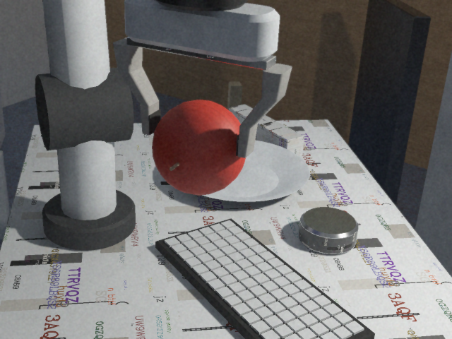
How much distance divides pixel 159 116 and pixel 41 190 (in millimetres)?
603

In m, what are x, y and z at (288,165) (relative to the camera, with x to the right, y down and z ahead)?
(0.111, -0.007, 1.148)

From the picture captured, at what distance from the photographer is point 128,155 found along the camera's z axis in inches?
46.70

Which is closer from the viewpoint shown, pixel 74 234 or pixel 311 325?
pixel 311 325

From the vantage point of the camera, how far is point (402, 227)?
100.2cm

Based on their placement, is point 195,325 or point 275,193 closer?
point 195,325

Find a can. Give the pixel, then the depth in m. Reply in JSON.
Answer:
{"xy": [328, 230], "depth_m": 0.915}

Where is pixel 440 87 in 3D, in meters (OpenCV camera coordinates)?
(1.060, -0.403, 3.189)

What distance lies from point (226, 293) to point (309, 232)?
17.7 centimetres

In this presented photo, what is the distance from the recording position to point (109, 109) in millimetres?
841

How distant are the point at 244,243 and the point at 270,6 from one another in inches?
111.67

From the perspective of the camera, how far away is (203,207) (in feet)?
3.374

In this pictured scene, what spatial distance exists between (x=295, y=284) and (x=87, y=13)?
0.434 meters

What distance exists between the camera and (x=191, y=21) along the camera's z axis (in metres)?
0.435

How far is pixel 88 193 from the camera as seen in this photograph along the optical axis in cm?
89.3

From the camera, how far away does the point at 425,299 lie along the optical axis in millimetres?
840

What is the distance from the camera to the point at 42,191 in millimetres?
1052

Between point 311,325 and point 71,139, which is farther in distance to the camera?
point 71,139
